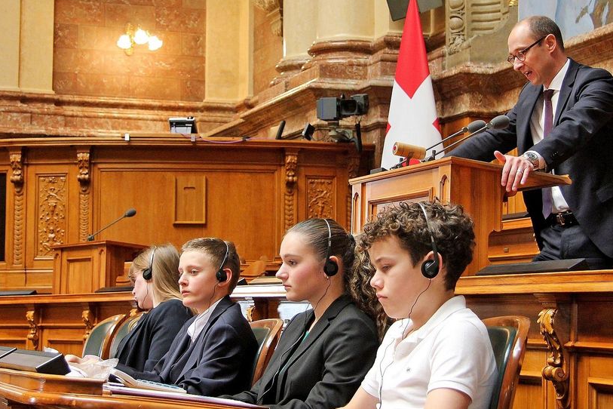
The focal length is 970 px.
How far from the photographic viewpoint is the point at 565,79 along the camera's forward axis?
3.57 m

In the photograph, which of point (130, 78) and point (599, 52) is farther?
point (130, 78)

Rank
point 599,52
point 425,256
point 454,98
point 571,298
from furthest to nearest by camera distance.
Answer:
point 454,98, point 599,52, point 571,298, point 425,256

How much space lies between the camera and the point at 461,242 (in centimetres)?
229

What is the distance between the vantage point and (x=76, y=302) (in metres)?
6.57

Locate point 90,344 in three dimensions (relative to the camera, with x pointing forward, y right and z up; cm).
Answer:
(497, -112, -72)

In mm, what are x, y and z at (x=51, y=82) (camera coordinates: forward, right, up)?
(12323, -3267, 1561)

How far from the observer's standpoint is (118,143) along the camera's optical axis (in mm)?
9064

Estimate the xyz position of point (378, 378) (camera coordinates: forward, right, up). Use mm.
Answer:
(2352, 174, -423)

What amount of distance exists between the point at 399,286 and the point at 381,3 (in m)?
7.22

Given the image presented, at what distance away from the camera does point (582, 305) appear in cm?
279

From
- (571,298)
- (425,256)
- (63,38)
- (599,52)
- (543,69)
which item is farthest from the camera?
(63,38)

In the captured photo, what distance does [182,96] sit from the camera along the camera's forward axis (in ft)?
42.7

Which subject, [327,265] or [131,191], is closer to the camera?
[327,265]

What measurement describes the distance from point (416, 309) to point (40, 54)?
10.9 meters

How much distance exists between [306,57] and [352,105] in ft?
6.01

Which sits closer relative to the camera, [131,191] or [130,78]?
[131,191]

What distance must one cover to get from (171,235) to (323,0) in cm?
271

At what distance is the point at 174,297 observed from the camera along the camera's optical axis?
14.3 feet

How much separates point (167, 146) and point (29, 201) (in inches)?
57.1

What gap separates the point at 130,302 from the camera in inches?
239

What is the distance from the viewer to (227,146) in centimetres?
899

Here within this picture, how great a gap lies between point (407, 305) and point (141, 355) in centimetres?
228
